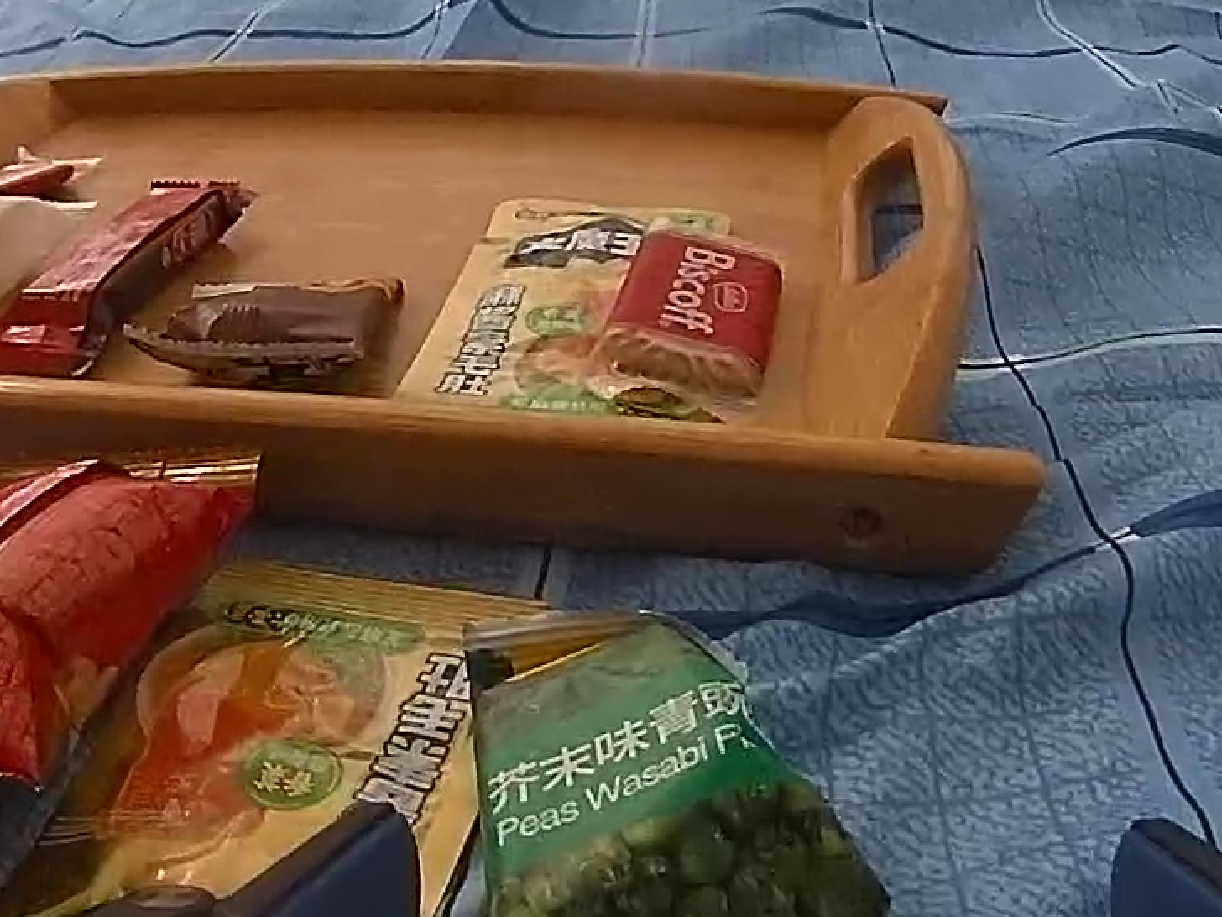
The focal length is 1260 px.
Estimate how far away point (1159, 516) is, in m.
0.224
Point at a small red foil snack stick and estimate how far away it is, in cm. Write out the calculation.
Position in the image: (697, 304)
Opposite edges: (616, 294), (773, 333)
Size in the image = √((773 − 616)² + (333 − 294)²) = 162 px
True size ≈ 3.6 cm
Distance = focal length × true size ÷ size in the image = 1260 × 3.6 ÷ 162 = 28.0 cm
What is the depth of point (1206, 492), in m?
0.227
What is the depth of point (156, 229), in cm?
28.9
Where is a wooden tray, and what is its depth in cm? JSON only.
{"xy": [371, 168], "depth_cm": 37.3}
